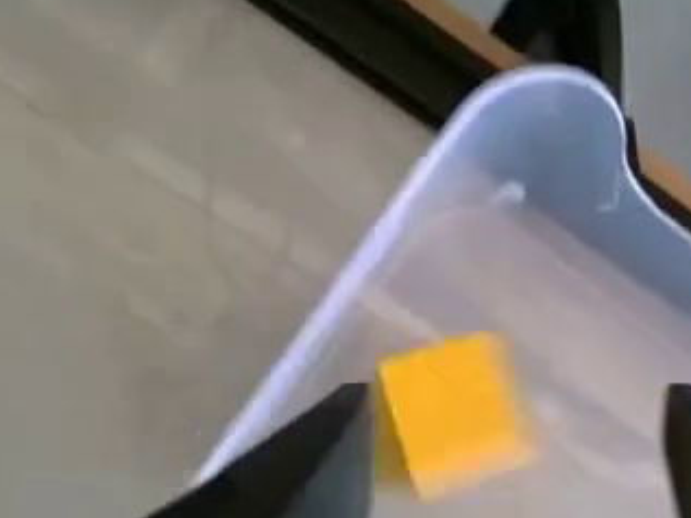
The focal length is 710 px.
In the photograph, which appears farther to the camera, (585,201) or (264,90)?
(264,90)

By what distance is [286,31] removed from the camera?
0.224 m

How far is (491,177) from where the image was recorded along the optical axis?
0.212m

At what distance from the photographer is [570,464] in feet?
0.695

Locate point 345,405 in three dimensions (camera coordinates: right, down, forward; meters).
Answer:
(0.000, 0.020, 0.094)

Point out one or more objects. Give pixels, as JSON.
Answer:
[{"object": "yellow block", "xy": [450, 418]}]

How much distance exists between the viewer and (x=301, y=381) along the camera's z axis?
0.684 ft

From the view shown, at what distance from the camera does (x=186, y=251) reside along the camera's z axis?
0.213 m

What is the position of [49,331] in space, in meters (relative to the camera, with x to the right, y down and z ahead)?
(-0.081, 0.021, 0.207)

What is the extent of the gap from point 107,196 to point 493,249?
0.376 ft

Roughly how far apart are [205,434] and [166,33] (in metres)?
0.118

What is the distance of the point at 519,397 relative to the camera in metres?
0.213

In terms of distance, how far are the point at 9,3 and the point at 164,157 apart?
6.0 cm

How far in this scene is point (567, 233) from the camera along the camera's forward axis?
222 millimetres

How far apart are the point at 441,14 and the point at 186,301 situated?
0.382ft

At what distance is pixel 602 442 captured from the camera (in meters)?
0.213

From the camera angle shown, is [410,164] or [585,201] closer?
[585,201]
